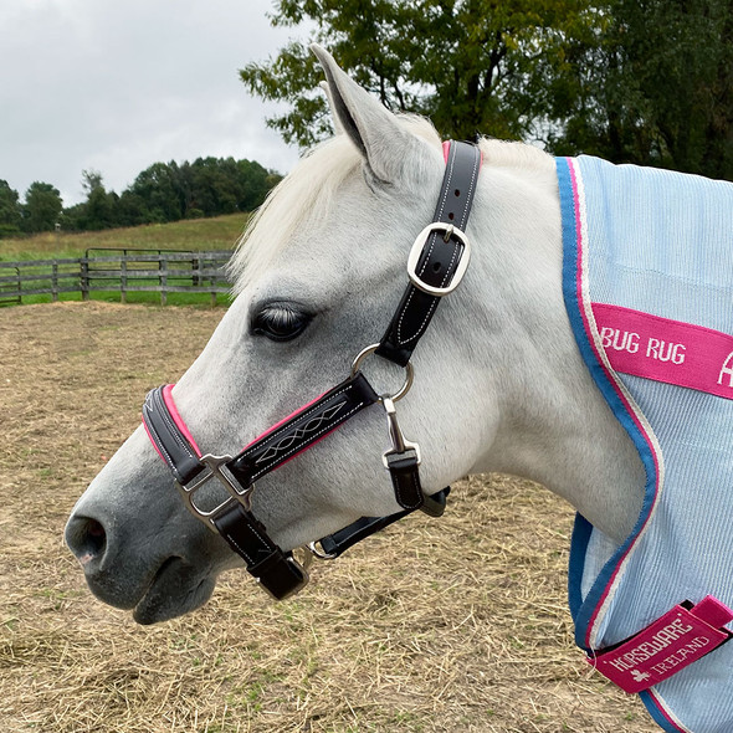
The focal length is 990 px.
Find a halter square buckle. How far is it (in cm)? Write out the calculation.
Position in the image: (224, 481)
Opposite edges: (189, 509), (232, 476)
Apparent size = √((232 - 189)² + (509 - 476)²) = 54 px
True size ≈ 4.6 cm
Depth = focal length · true size / apparent size = 990 · 4.6 / 54 = 84.3 cm
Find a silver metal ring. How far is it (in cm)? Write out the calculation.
Position in the image: (408, 373)
Opposite edges: (357, 354), (410, 386)
Apparent size = √((410 - 357)² + (386 - 354)²) = 62 px
True size ≈ 5.0 cm
Depth = focal length · true size / apparent size = 990 · 5.0 / 62 = 79.8 cm
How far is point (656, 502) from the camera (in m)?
0.770
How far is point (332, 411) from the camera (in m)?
0.808
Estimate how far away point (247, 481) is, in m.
0.831
